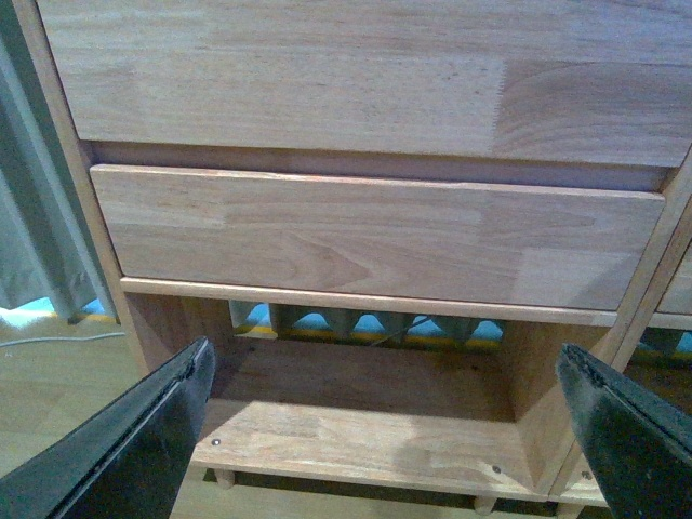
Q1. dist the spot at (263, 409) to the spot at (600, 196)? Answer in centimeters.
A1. ~63.4 centimeters

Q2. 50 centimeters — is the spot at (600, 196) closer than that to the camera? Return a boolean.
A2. true

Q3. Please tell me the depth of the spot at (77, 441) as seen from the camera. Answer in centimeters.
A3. ~6.7 centimeters

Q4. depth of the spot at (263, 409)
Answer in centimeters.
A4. ~77.9 centimeters

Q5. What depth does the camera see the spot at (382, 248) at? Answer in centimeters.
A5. ~43.5 centimeters

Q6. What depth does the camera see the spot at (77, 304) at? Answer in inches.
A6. ~46.2 inches

